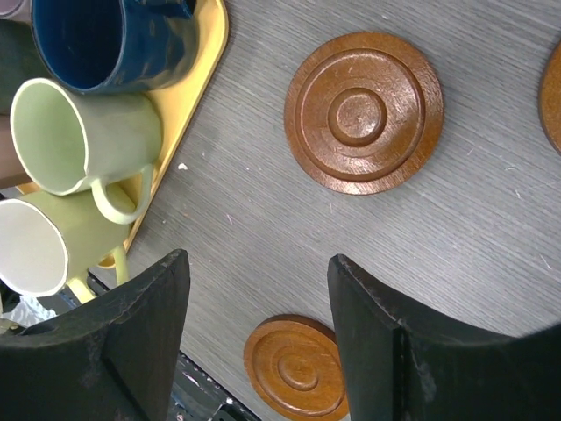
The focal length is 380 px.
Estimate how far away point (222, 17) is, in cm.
28.7
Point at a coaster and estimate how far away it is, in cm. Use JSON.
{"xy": [364, 100], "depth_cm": 26.0}
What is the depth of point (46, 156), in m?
0.321
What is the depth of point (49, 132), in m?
0.326
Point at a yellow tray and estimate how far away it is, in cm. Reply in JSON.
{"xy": [175, 100], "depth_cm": 33.3}
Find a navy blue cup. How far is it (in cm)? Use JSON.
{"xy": [147, 37], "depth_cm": 24.9}
